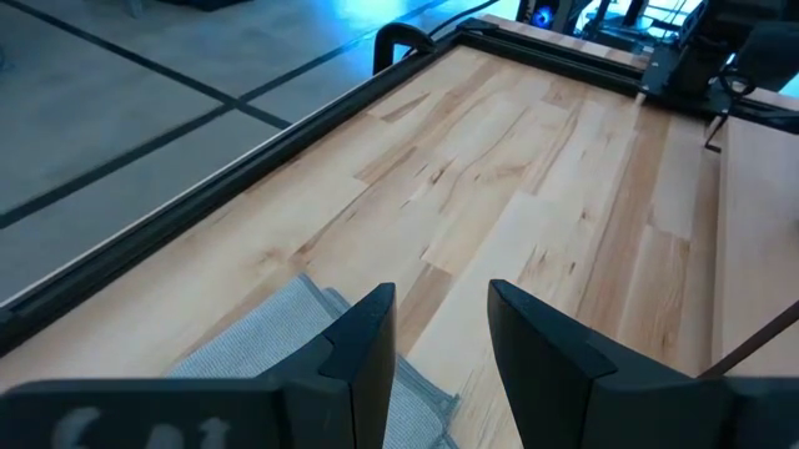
Input: How much approach distance remains between the fingertips and the folded cloth at column 261, row 343 in inches? Roughly is fine. Number only.
Output: 5
Input: For the folded cloth at column 261, row 343, what's the left/right correction for the gripper in inches? Roughly is fine. Number only. Count right as positive.
Output: -4
Input: gripper cam: up or down to line up with the folded cloth at column 261, row 343?
Output: down
